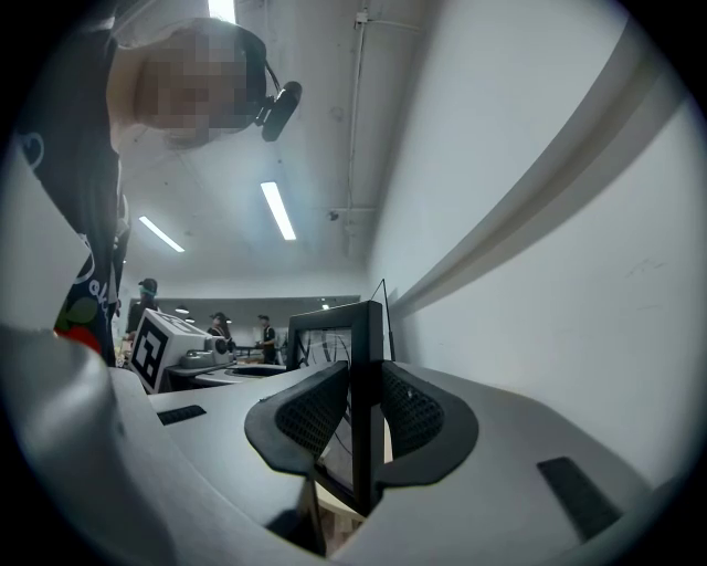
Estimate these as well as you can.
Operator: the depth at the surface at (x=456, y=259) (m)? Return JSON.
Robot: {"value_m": 0.911}
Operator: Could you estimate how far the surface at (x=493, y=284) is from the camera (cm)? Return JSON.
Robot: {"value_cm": 69.5}
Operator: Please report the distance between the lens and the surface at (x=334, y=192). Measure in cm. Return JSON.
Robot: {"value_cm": 235.1}
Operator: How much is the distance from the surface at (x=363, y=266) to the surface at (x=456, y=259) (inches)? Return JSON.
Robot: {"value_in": 114.0}
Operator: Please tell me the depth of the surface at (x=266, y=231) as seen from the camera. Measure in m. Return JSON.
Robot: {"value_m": 3.016}
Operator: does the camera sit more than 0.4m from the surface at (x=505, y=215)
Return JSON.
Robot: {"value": true}
